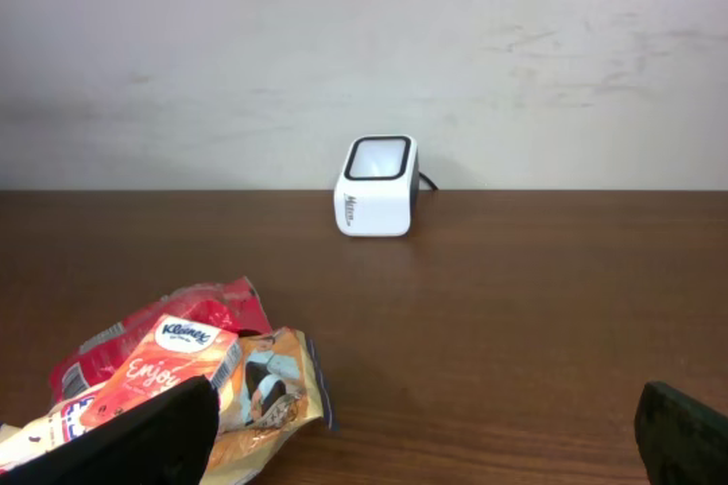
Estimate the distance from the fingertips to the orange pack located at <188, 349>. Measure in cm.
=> 22.0
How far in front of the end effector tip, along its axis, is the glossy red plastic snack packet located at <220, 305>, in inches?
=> 8.3
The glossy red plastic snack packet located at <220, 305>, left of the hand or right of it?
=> left
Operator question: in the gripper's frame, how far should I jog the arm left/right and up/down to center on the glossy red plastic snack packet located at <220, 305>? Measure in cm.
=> left 15.9 / down 11.3
